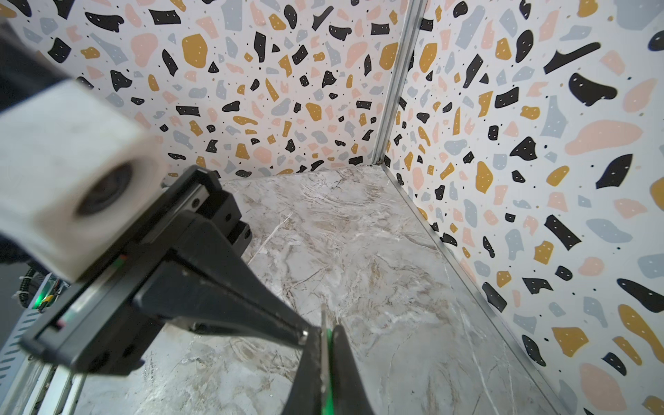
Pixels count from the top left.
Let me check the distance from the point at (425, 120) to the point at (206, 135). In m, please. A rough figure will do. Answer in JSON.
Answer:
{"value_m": 0.61}
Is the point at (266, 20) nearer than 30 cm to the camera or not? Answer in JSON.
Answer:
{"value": false}
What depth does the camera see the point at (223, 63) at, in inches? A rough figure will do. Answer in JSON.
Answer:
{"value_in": 23}
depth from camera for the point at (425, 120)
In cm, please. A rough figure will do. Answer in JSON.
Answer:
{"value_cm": 64}
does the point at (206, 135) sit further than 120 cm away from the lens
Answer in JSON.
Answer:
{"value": false}
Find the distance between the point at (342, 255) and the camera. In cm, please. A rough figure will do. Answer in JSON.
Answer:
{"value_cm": 55}
